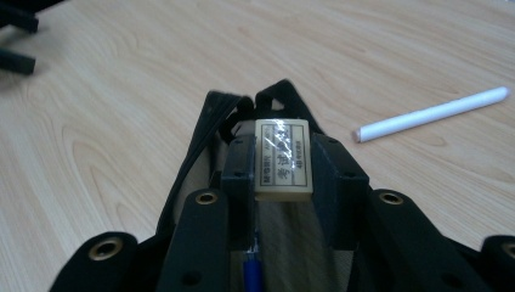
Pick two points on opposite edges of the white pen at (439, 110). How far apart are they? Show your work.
Physical size ≈ 14.5 cm
Opposite edges: (354, 136), (509, 90)
Size in the image = √((509 - 354)² + (136 - 90)²) = 162 px
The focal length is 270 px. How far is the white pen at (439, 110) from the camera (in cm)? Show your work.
Depth = focal length · physical size / size in the image = 270 · 14.5 / 162 = 24.2 cm
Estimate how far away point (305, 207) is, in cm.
19.8
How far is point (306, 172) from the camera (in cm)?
9.2
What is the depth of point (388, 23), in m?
0.315
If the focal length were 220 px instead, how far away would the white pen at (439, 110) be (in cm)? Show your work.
Depth = focal length · physical size / size in the image = 220 · 14.5 / 162 = 19.7 cm
